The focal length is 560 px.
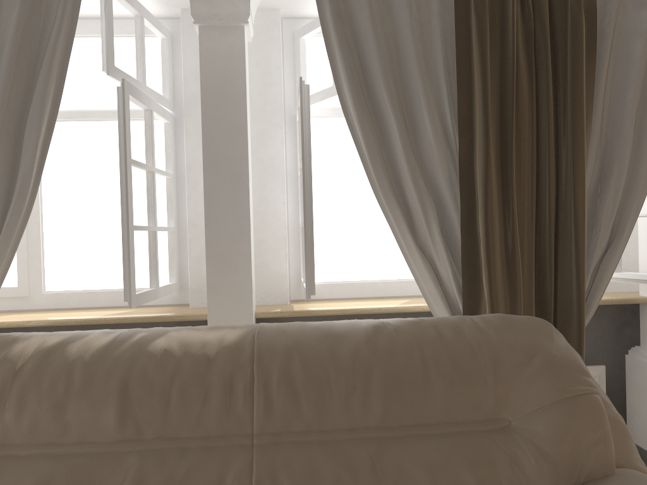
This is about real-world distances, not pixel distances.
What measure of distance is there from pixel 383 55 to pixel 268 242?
3.70 feet

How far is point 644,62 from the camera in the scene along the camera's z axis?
2192 millimetres

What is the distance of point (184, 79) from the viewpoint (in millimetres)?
2807

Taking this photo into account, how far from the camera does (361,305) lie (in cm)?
273

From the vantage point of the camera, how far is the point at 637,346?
2.82 m

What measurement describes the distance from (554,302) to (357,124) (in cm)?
103

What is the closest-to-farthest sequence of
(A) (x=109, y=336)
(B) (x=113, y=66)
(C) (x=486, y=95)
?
(A) (x=109, y=336) < (C) (x=486, y=95) < (B) (x=113, y=66)

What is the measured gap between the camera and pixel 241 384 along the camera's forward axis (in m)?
1.39

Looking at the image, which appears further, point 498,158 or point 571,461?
point 498,158

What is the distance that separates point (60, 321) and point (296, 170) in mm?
1349

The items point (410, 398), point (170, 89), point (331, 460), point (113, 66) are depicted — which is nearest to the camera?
point (331, 460)

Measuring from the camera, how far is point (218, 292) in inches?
97.2

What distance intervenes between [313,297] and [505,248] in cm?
118

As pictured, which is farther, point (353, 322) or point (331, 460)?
point (353, 322)

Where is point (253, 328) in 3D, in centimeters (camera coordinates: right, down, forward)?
(-20, 24, 156)

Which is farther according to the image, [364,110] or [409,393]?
[364,110]

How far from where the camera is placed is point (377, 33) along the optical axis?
2.12m

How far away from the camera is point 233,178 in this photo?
2.47m

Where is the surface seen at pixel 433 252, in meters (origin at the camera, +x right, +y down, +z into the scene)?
(0.42, 0.04, 2.17)

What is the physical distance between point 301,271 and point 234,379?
5.04 feet

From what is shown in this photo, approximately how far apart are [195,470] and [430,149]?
1430 mm

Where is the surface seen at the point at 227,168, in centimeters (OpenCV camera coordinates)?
(-42, -32, 246)

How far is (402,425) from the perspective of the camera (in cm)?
138
